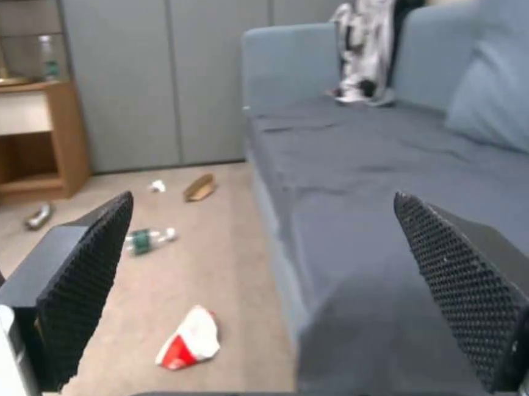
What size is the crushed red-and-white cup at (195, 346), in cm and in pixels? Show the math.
Actual size ≈ 9.4 cm
Opposite edges: (175, 331), (210, 358)
Size in pixels = √((210 − 175)² + (358 − 331)²) = 44 px
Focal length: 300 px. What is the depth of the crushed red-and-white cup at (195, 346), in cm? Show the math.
Distance = focal length × actual size / size in pixels = 300 × 9.4 / 44 = 64.1 cm
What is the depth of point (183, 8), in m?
1.529
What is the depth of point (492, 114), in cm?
73.5
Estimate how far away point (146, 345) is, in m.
0.702
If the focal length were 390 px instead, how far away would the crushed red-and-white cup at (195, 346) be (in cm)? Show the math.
Distance = focal length × actual size / size in pixels = 390 × 9.4 / 44 = 83.3 cm
